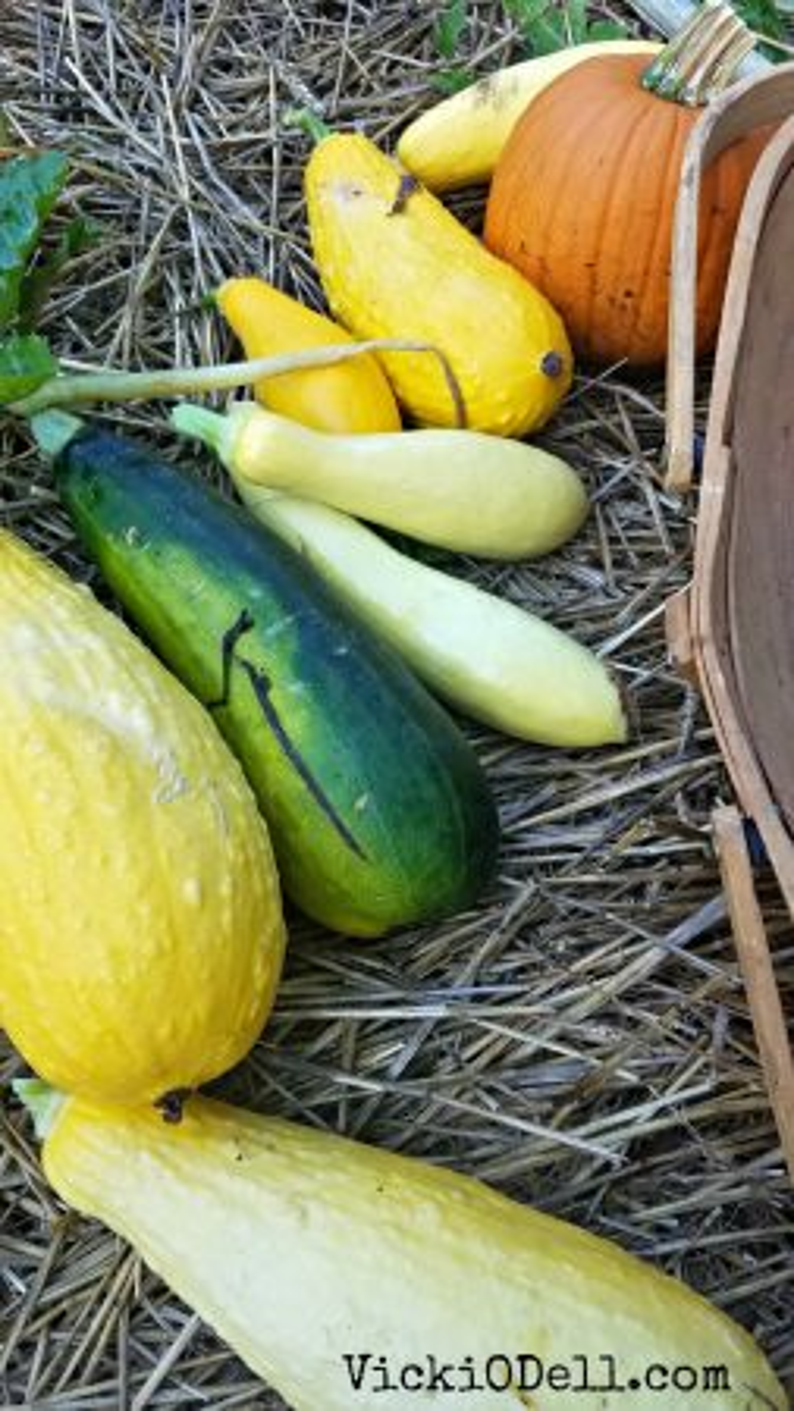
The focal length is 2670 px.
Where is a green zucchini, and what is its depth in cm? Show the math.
Location: (290, 694)
Opposite edges: (70, 418), (459, 907)
Size in the image = √((459 − 70)² + (907 − 418)²) = 625 px
Real size ≈ 30.9 cm
Distance = focal length × real size ÷ size in the image = 2670 × 30.9 ÷ 625 = 132.0 cm
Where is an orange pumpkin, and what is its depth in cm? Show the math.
Location: (613, 205)
Opposite edges: (604, 54), (629, 362)
Size in the image = √((629 − 604)² + (362 − 54)²) = 309 px
Real size ≈ 17.1 cm
Distance = focal length × real size ÷ size in the image = 2670 × 17.1 ÷ 309 = 147.8 cm
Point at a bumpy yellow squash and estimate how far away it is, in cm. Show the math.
Location: (431, 293)
Opposite edges: (312, 155), (544, 421)
Size in the image = √((544 − 312)² + (421 − 155)²) = 353 px
Real size ≈ 19.4 cm
Distance = focal length × real size ÷ size in the image = 2670 × 19.4 ÷ 353 = 146.7 cm
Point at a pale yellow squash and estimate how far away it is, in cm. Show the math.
Location: (409, 478)
Opposite edges: (177, 428), (585, 515)
Size in the image = √((585 − 177)² + (515 − 428)²) = 417 px
Real size ≈ 21.9 cm
Distance = focal length × real size ÷ size in the image = 2670 × 21.9 ÷ 417 = 140.2 cm
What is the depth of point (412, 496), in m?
1.40
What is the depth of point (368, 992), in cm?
132.8
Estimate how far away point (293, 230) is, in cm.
157.9
